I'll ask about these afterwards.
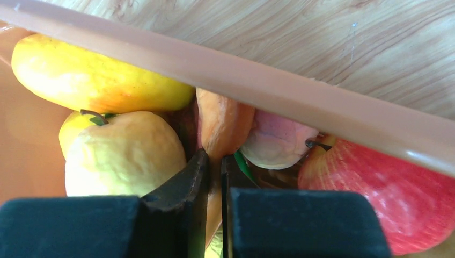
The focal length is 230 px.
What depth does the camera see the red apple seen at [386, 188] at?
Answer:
Approximately 0.106 metres.
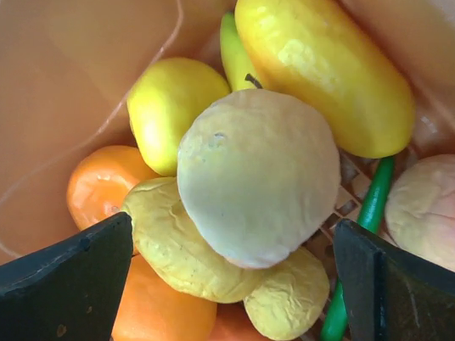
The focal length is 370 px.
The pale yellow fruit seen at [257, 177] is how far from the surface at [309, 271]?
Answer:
Approximately 0.110 metres.
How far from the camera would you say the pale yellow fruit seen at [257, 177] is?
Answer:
Approximately 0.145 metres.
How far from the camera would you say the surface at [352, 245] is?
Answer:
Approximately 0.115 metres.
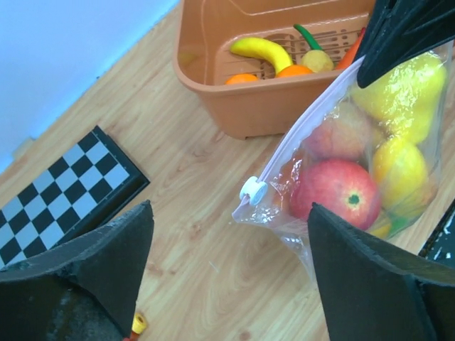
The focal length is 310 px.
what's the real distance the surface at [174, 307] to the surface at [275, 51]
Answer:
Approximately 0.443 metres.
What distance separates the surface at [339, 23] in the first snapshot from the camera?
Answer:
Approximately 0.165 metres.
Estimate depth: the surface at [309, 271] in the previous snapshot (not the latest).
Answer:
Approximately 0.227 metres.
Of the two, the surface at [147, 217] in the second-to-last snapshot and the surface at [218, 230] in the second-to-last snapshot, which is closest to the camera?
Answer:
The surface at [218, 230] in the second-to-last snapshot.
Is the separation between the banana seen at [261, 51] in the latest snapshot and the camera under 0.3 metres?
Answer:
No.
